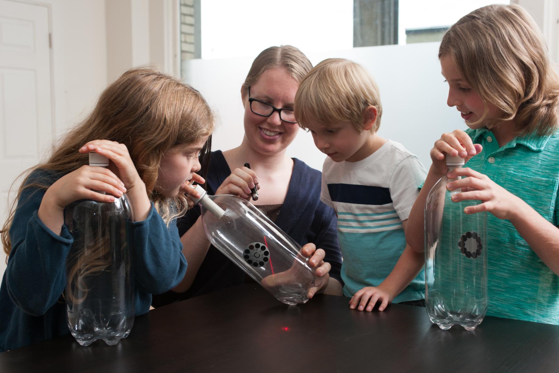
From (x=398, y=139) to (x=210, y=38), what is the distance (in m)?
1.49

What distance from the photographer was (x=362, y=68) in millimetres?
1348

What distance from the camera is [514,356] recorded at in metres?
0.78

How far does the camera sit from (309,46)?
2.76 meters

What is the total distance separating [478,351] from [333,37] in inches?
83.2

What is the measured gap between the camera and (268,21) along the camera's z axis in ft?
9.81

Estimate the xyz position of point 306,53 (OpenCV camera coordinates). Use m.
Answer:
(0.14, -0.71, 2.78)

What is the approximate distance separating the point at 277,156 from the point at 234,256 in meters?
0.62

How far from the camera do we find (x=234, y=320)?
0.98 m

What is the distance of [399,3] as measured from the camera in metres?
2.41

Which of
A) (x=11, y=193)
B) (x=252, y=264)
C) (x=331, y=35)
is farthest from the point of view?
(x=11, y=193)

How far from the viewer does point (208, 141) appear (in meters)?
1.49

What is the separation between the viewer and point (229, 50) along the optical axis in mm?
3186

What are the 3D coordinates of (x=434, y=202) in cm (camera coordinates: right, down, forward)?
(28, 3, 95)

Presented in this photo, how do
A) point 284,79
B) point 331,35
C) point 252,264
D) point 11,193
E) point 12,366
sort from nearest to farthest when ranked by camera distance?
point 12,366 → point 252,264 → point 284,79 → point 331,35 → point 11,193

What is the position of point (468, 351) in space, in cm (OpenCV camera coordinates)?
(29, 25, 80)

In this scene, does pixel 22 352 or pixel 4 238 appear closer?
pixel 22 352

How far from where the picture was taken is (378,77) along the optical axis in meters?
2.46

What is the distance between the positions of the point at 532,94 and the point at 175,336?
82 cm

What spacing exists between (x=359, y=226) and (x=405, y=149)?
0.23 meters

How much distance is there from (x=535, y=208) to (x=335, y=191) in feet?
1.70

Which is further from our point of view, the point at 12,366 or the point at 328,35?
the point at 328,35

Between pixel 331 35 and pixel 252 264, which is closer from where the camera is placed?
pixel 252 264
